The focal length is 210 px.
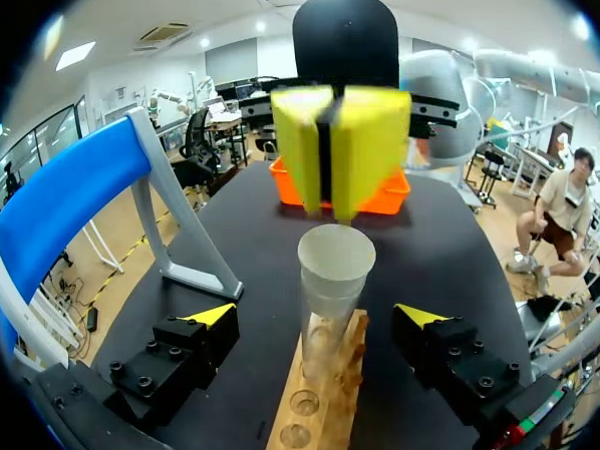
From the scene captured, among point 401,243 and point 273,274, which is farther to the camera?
point 401,243

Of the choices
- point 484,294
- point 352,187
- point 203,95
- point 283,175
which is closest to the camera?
point 352,187

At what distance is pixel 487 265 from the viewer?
29.5 cm

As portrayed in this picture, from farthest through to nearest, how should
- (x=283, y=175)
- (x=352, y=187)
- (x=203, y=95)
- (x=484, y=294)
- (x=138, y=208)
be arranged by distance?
1. (x=203, y=95)
2. (x=283, y=175)
3. (x=484, y=294)
4. (x=138, y=208)
5. (x=352, y=187)

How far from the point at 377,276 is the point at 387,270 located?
22mm

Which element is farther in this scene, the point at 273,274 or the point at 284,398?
the point at 273,274

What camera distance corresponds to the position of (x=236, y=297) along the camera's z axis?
283mm

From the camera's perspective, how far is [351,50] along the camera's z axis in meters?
0.096

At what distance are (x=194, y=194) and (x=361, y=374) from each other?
7.971 ft

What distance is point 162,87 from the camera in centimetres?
340.0

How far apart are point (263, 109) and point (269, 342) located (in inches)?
9.81

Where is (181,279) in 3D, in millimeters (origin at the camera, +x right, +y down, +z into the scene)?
(-197, 87, 304)

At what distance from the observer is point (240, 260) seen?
13.80 inches

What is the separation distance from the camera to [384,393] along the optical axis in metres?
0.170

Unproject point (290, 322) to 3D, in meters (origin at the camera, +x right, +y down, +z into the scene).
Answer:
(-0.014, 0.127, 0.259)

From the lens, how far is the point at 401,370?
0.621 ft

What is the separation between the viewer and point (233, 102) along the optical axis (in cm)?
457.5

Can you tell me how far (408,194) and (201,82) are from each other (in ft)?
11.234

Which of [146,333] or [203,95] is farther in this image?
[203,95]

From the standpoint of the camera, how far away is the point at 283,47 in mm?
3833

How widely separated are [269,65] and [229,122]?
3.945 meters

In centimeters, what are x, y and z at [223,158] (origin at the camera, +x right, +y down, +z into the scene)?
(-94.2, -80.7, 239.8)

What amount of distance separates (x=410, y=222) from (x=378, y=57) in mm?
380
